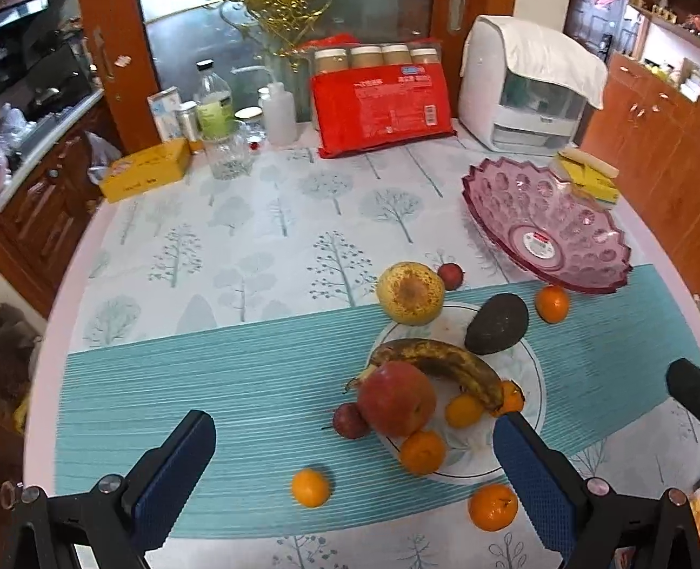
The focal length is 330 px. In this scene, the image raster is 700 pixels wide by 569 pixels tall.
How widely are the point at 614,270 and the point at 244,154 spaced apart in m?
0.622

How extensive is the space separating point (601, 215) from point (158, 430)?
2.234 feet

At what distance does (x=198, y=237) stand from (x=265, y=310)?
7.22 inches

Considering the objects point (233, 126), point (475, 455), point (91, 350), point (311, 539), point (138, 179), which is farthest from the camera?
point (233, 126)

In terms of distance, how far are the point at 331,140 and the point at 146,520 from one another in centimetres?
58.2

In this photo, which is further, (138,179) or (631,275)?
(138,179)

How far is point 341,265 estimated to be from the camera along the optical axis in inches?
16.46

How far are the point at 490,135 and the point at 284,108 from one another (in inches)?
15.92

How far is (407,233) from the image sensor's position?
1.497ft

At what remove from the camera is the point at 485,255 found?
1.425 ft

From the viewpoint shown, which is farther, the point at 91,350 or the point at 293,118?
the point at 293,118

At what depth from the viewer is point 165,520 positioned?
6.3 cm

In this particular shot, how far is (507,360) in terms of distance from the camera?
0.336m

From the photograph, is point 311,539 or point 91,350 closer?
point 311,539

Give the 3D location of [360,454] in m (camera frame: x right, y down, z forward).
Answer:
(0.010, 0.157, 0.279)

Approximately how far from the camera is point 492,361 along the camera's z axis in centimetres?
33.6

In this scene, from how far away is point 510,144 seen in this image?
61.4 cm

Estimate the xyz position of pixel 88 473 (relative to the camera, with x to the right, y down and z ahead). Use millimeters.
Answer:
(-300, 203, 242)

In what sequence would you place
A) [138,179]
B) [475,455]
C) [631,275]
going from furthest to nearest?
[138,179]
[631,275]
[475,455]

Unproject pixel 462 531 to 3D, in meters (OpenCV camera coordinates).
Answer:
(0.104, 0.222, 0.228)

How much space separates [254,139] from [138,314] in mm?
428

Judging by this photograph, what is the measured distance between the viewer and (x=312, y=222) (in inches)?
18.47

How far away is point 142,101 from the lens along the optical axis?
556 mm
